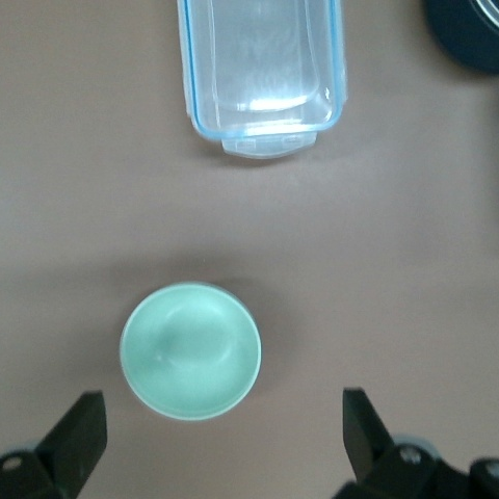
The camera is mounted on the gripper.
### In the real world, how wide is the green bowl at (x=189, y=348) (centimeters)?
Roughly 14.0 centimeters

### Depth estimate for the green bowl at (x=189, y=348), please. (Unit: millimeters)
Roughly 428 millimeters

